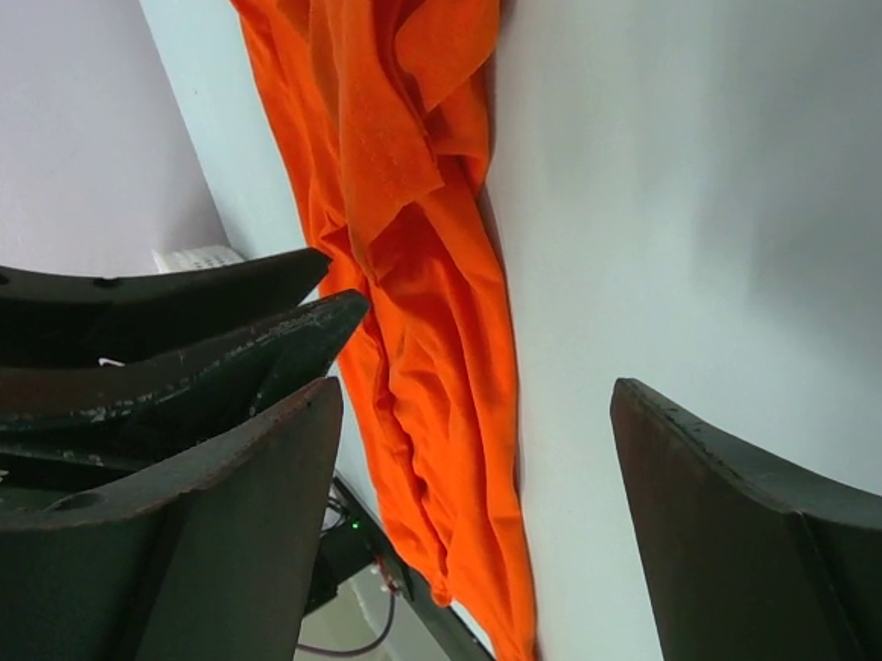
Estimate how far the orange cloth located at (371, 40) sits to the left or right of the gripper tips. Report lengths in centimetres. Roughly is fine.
Left by 3 cm.
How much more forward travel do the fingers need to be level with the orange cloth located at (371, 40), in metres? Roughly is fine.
Around 0.10 m.
